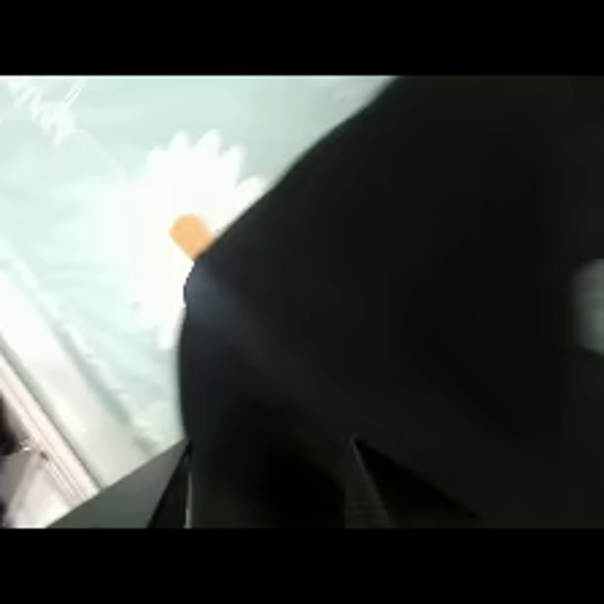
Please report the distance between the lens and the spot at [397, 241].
11.4 inches.
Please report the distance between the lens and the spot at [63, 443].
20.2 inches.
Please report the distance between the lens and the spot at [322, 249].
12.1 inches.
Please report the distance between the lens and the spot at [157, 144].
14.9 inches.
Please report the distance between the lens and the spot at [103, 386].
18.3 inches.
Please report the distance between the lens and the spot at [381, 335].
11.8 inches.
